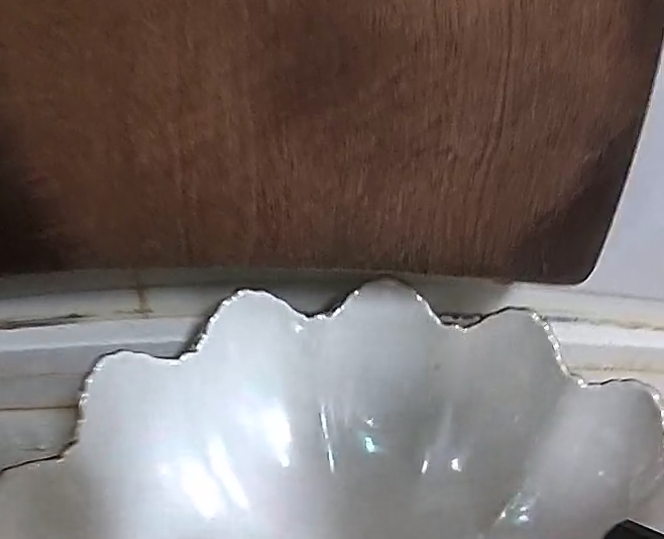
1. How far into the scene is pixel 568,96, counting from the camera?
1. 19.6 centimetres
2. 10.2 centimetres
1
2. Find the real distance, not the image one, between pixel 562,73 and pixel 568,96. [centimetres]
0.9 centimetres
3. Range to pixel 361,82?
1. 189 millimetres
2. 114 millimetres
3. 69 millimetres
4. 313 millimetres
1
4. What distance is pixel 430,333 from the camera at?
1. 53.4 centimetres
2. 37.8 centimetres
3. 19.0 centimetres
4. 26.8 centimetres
4
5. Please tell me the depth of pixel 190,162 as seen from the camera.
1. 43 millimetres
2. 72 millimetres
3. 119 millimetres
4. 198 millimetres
4
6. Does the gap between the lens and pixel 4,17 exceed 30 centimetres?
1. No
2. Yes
1
